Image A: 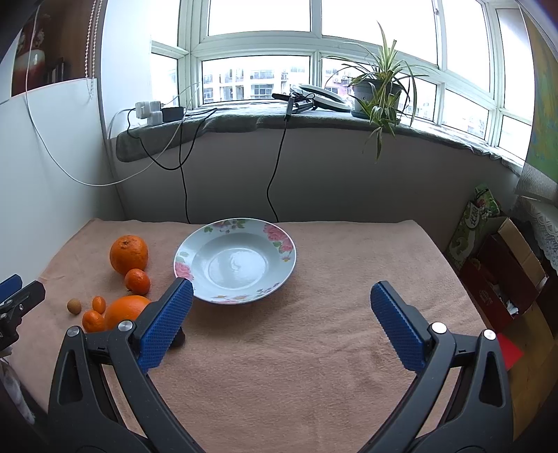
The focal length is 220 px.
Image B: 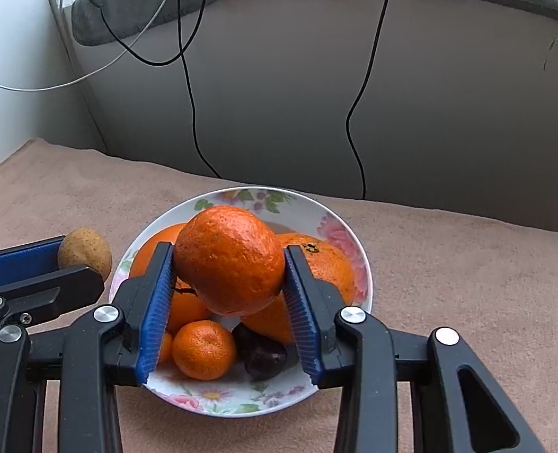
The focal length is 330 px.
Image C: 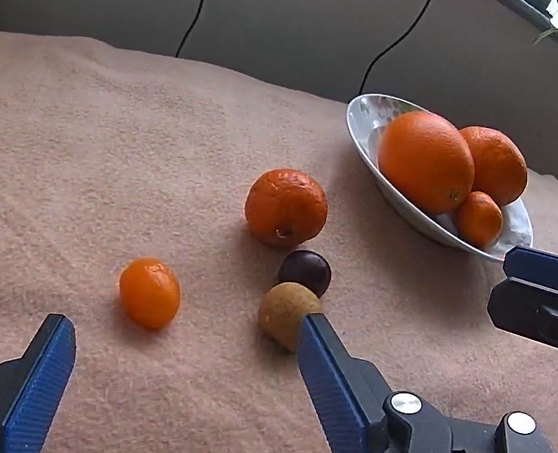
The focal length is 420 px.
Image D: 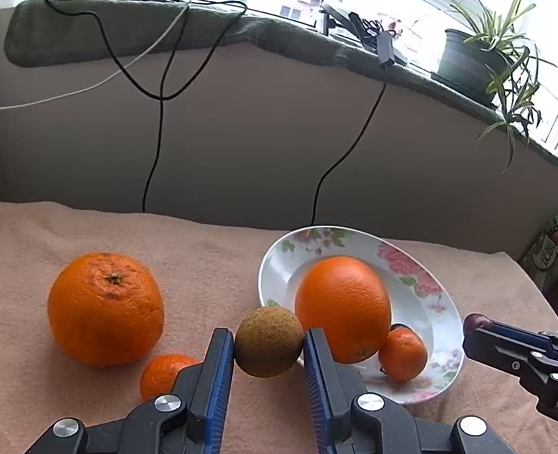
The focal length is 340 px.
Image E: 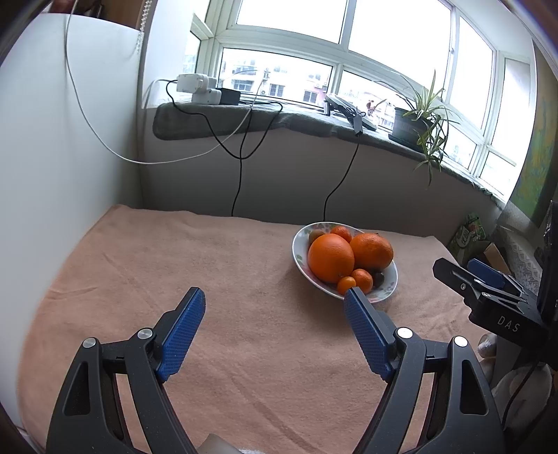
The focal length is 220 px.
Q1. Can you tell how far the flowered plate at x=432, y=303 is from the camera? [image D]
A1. 0.279 metres

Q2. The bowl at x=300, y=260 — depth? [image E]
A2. 0.299 metres

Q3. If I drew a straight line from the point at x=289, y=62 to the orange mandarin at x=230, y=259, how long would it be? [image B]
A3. 0.314 metres

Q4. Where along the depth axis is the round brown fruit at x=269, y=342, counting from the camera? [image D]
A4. 0.111 metres

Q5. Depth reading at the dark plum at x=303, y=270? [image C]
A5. 0.192 metres

